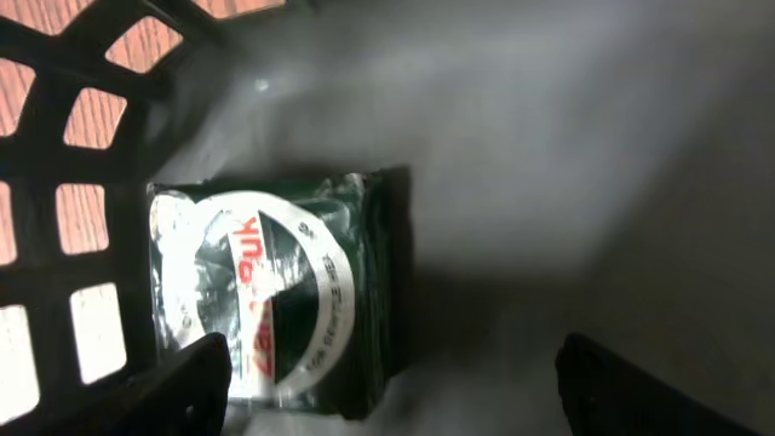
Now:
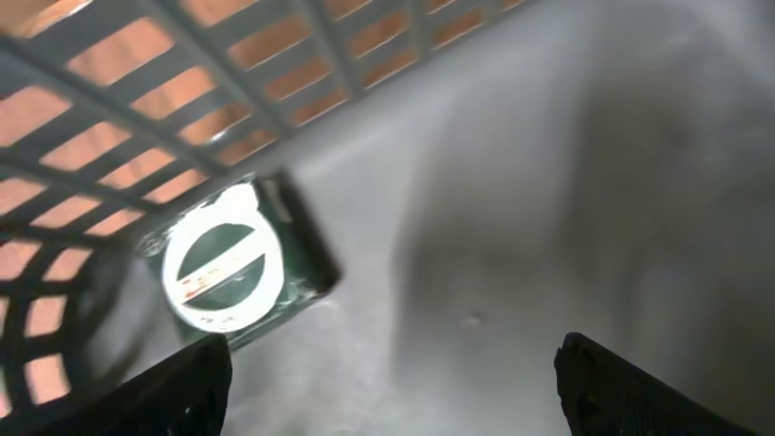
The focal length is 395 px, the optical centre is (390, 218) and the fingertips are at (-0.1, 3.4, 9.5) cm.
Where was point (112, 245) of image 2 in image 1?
[215, 41]
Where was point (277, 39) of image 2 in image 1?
out of view
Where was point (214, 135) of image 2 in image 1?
out of view
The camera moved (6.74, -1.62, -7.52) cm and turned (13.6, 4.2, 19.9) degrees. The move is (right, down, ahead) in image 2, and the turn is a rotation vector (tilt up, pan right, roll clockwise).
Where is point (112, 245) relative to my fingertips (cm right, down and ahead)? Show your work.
In image 1: (215, 41)
Lens distortion: small
Without the rotation = (215, 41) rotated by (-13.6, -4.2, -19.9) degrees = (157, 210)
Parallax in x = 157 - 112 = 45 px
Pixels from centre = 157 - 390 = -233 px
Depth = (focal length * move right - pixels from centre * move ahead) / parallax = (395 * 6.74 - (-233) * (-7.52)) / 45 = (2662.3 - 1752.16) / 45 = 910.14 / 45 = 20.2 cm
Right of the camera ~ -14.4 cm
Down from the camera ~ 1.4 cm
From the fingertips = (right, down, depth) - fingertips = (-14.4, 1.4, 20.2) - (-0.1, 3.4, 9.5) = (-14.3, -2.0, 10.7) cm
Would closing now pinch that exact spot? no
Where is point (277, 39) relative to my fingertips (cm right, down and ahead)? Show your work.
In image 1: out of view, so can't triangulate
Depth ~ 13.4 cm
Right of the camera = (x - centre x) * depth / focal length = (277 - 390) * 13.4 / 395 = -3.8 cm
Down from the camera = (y - centre y) * depth / focal length = (39 - 218) * 13.4 / 395 = -6.1 cm
From the fingertips = (right, down, depth) - fingertips = (-3.8, -6.1, 13.4) - (-0.1, 3.4, 9.5) = (-3.7, -9.5, 3.9) cm
Would closing now pinch that exact spot? no
